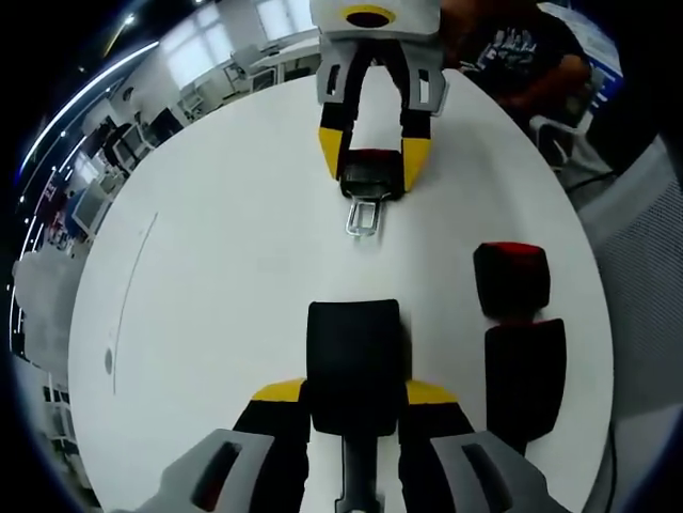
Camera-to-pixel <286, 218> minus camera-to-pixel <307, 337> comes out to 73 mm.
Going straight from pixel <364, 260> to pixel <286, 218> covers 80 mm.
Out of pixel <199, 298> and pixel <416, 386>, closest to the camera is pixel <416, 386>.
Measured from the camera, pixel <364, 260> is 158 mm away.
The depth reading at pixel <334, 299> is 149 mm.
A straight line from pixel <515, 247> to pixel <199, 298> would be 246 mm long.
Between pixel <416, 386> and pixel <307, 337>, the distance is 60 mm.
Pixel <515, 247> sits 114 mm from the camera.
